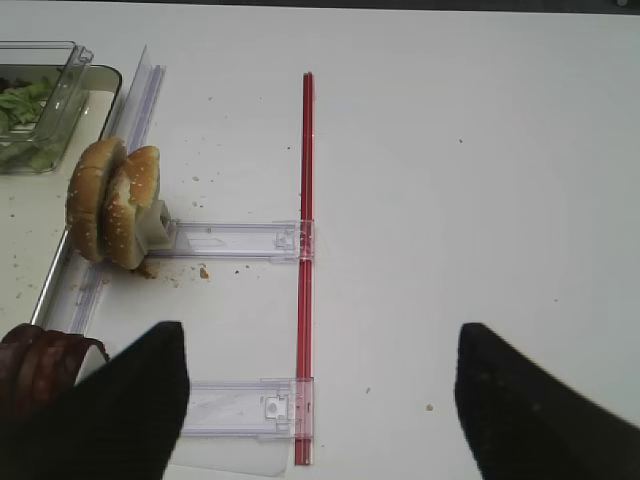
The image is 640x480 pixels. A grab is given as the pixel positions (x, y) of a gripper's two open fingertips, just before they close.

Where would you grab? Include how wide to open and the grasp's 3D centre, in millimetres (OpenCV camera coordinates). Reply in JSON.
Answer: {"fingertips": [[58, 211], [173, 179]], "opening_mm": 77, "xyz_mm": [-144, -21, 344]}

